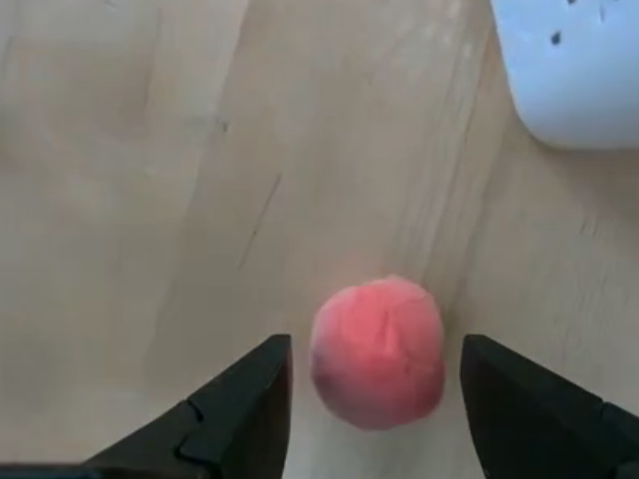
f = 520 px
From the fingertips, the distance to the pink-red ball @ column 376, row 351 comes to 0.4 cm.
